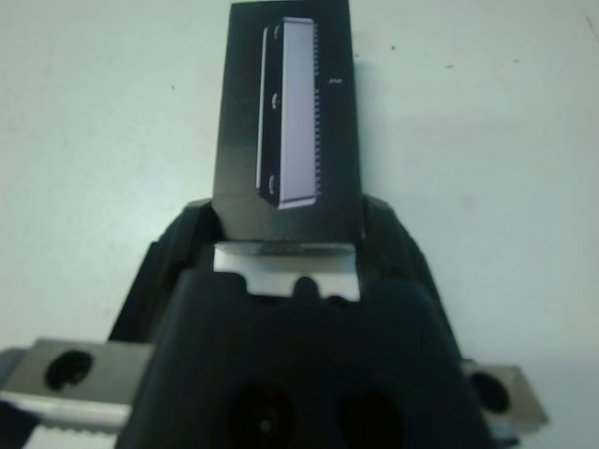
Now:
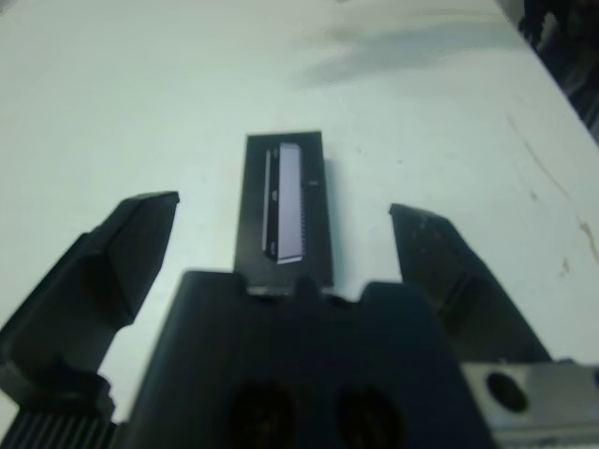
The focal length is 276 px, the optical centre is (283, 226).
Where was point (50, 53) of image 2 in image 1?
out of view
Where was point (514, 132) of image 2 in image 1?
[598, 38]
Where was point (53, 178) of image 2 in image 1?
out of view
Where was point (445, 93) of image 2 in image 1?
out of view
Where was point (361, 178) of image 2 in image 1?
[399, 83]
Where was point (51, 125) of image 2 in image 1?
out of view
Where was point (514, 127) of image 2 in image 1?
[597, 32]
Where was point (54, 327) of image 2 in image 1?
on the gripper
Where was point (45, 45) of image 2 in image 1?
out of view
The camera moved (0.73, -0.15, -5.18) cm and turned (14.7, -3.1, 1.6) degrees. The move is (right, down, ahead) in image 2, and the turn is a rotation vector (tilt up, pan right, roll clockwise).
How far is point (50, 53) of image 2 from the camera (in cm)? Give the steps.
Same point in image 1: out of view, so can't triangulate
Depth by eye ≈ 35.8 cm
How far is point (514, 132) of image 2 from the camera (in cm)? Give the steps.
Same point in image 1: (598, 38)
Lens distortion: too large to triangulate
Depth by eye ≈ 20.3 cm
